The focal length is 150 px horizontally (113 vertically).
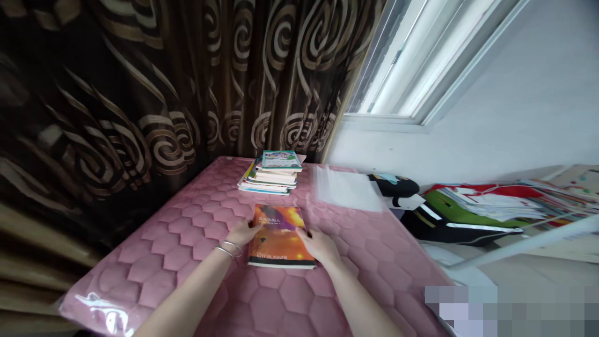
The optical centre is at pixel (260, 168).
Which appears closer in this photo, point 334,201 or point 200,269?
point 200,269

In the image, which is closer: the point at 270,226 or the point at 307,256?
the point at 307,256

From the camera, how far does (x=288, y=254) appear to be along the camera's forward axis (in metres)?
0.347

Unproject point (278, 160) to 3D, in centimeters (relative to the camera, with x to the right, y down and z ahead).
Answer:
(7.3, -4.3, 60.5)

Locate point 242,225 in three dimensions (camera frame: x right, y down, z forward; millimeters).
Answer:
(-45, 192, 370)

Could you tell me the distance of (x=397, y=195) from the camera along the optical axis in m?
0.933

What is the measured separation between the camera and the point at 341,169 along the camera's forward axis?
2.616 feet

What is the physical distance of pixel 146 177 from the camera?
48.3 cm

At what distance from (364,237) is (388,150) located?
874 mm

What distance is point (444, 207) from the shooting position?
1042mm

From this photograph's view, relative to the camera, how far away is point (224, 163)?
2.774 ft

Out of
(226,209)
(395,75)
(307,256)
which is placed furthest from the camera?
(395,75)

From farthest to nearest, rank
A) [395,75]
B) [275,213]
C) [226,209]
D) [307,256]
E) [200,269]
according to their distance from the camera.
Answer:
[395,75]
[226,209]
[275,213]
[307,256]
[200,269]

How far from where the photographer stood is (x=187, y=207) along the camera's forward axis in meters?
0.520

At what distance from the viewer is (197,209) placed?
0.512 meters

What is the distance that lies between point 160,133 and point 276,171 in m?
0.400

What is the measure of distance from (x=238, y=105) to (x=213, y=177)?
1.541ft

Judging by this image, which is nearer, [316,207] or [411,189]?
[316,207]

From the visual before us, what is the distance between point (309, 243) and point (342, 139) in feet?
2.780

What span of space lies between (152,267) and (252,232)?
24.4 centimetres

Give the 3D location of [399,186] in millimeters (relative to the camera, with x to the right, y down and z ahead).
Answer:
(872, 155, 919)

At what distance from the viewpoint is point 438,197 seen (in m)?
1.092

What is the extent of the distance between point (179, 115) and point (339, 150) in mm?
932
